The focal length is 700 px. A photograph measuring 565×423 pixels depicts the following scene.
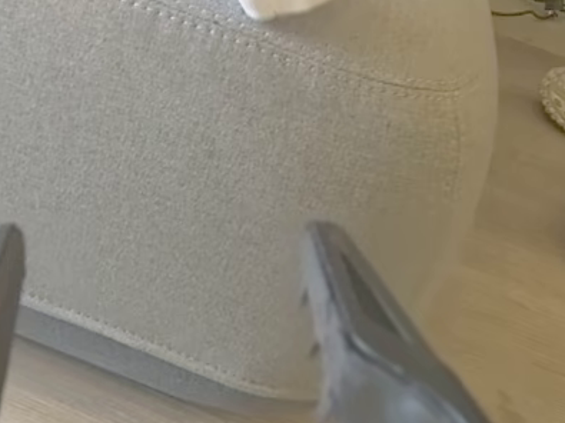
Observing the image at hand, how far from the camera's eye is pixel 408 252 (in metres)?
0.40

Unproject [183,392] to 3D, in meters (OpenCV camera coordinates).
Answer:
(-0.074, 0.131, 0.514)

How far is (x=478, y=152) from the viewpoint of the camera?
405mm

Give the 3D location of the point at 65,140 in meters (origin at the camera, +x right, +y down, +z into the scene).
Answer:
(-0.119, -0.038, 0.367)

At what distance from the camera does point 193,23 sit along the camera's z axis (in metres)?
0.34

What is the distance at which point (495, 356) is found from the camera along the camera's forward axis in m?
0.75

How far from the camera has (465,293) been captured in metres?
0.80

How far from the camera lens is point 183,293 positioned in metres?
0.42

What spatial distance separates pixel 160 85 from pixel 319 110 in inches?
3.19

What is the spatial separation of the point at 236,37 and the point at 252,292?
0.15 metres

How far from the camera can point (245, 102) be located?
0.35 m

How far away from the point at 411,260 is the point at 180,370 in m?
0.18

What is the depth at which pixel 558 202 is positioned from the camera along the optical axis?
1.01 m

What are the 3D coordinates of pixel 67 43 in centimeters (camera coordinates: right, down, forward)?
(-11.0, -8.6, 34.1)

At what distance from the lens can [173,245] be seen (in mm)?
395
